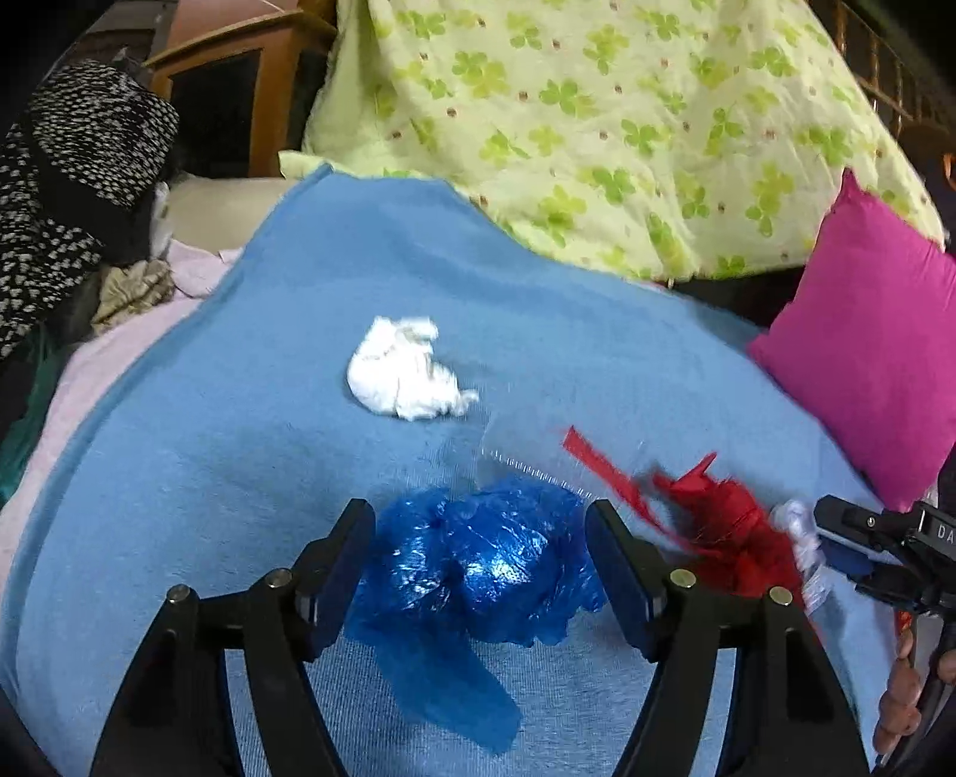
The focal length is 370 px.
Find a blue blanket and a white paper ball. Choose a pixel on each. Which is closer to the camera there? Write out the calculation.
Blue blanket: pixel (299, 299), depth ~ 30.2 cm
White paper ball: pixel (407, 377), depth ~ 20.6 cm
Comparison: 20.6 < 30.2
Closer: white paper ball
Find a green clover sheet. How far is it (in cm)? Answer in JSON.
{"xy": [598, 120], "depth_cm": 59.3}
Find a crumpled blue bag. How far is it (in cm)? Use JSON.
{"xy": [478, 568], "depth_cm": 11.1}
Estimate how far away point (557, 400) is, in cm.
25.7
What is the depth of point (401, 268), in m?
0.36
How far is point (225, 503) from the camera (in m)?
0.15
